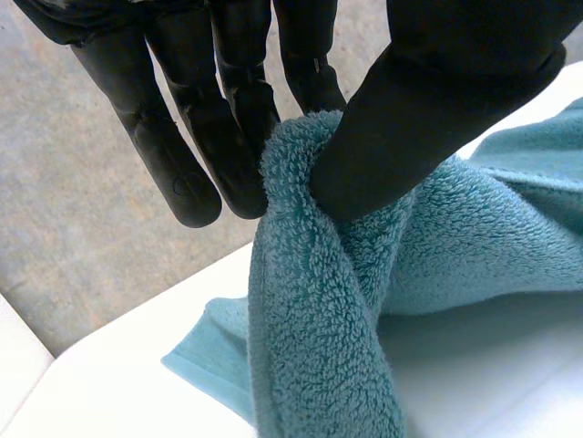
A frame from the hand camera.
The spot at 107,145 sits 0.60 meters from the camera.
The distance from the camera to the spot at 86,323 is 0.64 meters.
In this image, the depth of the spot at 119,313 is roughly 0.65 meters.
